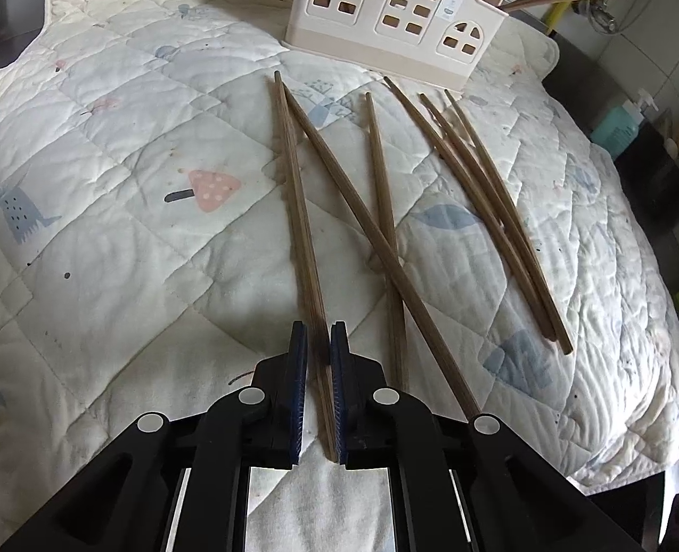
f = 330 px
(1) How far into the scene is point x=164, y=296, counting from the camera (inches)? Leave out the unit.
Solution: 4.8
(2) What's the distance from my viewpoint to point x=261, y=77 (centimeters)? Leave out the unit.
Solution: 20.4
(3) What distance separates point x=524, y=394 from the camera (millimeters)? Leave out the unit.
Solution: 150
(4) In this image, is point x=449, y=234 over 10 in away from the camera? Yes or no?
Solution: No.
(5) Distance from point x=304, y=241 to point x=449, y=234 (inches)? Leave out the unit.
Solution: 3.4
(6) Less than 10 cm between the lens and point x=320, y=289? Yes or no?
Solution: No.
